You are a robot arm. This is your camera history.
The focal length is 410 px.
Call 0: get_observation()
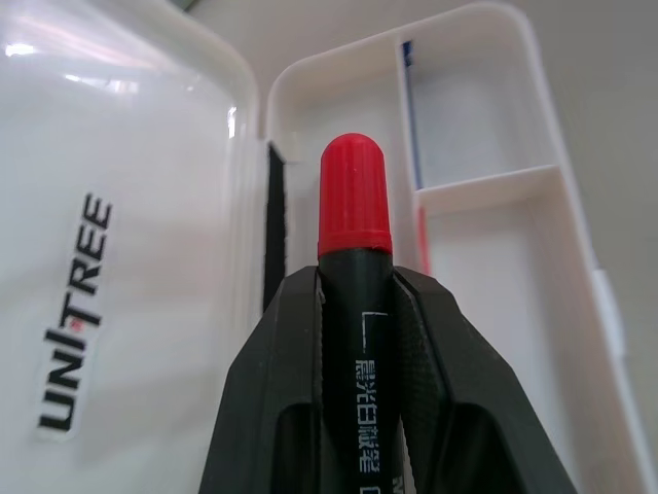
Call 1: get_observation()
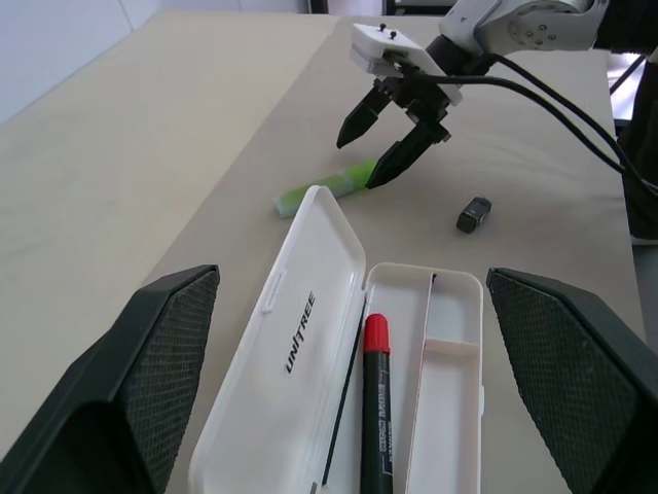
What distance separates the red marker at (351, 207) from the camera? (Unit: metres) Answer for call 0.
0.099
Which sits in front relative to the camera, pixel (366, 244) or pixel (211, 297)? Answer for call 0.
pixel (366, 244)
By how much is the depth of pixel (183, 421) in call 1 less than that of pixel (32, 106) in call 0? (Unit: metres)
0.028
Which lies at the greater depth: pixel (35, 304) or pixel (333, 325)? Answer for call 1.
pixel (35, 304)
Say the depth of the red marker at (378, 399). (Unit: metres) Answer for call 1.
0.245
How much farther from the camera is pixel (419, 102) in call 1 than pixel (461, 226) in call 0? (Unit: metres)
0.207
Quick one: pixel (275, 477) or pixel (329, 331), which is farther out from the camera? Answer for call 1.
pixel (329, 331)
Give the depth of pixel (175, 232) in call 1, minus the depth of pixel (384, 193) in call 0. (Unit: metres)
0.288
